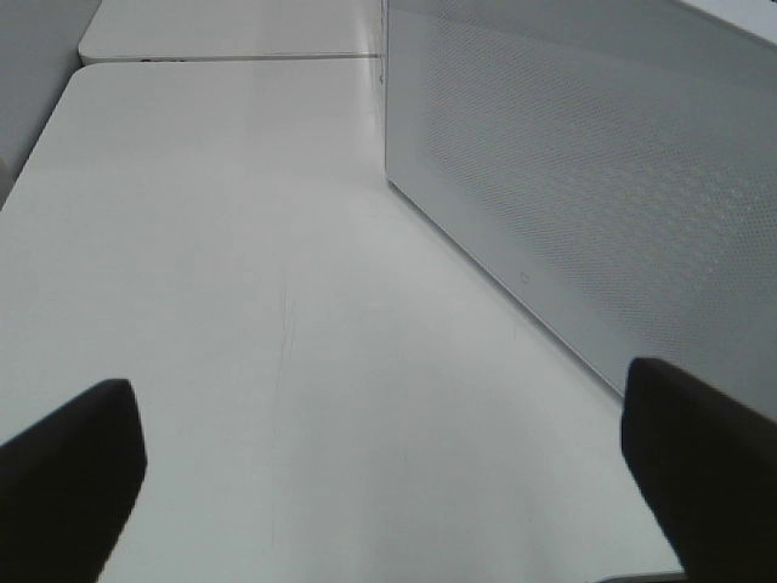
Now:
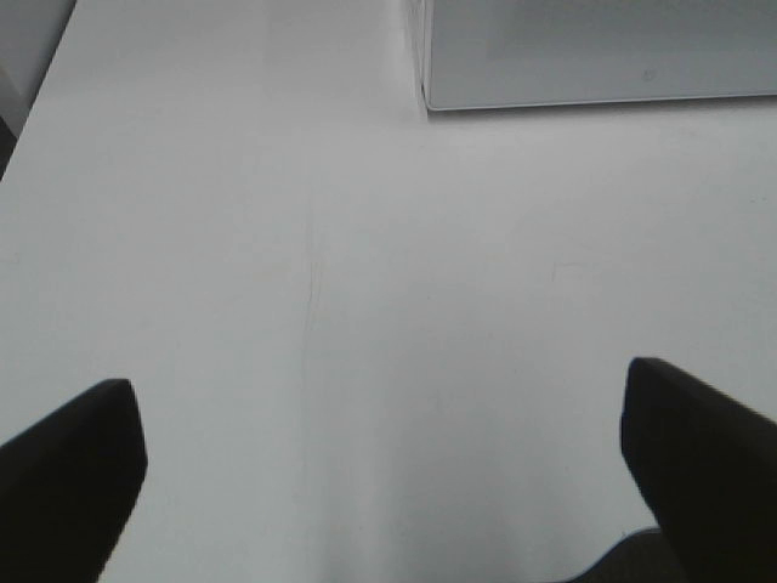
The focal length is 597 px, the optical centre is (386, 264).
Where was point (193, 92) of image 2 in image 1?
[175, 166]
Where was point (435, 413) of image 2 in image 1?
[401, 468]
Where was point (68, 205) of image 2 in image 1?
[47, 271]
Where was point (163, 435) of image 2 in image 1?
hidden
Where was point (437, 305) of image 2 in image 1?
[404, 363]
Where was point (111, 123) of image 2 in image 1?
[93, 193]
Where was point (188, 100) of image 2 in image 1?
[170, 173]
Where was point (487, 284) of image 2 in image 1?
[451, 344]
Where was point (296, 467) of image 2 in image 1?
[263, 524]
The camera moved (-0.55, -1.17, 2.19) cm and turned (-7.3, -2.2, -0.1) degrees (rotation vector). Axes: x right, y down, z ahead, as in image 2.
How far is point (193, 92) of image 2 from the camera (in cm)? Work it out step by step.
In image 1: (175, 166)
Lens distortion: small
With the camera's turn undone = (175, 166) rotated by (7.3, 2.2, 0.1) degrees = (195, 87)
Shift in y = 87 - 92 = -5 px, too small to triangulate
Estimated depth ~ 52.5 cm
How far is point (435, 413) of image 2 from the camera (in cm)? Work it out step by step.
In image 1: (401, 468)
Lens distortion: small
With the camera's turn undone = (401, 468) rotated by (7.3, 2.2, 0.1) degrees = (423, 386)
Shift in y = 386 - 413 = -27 px
Pixels from centre = 386 - 264 = 122 px
Depth = (focal length * move down - pixels from centre * move ahead) / shift = (597 * (-1.17) - 122 * 2.19) / (-27) = (-698.49 - 267.18) / (-27) = -965.67 / (-27) = 35.8 cm
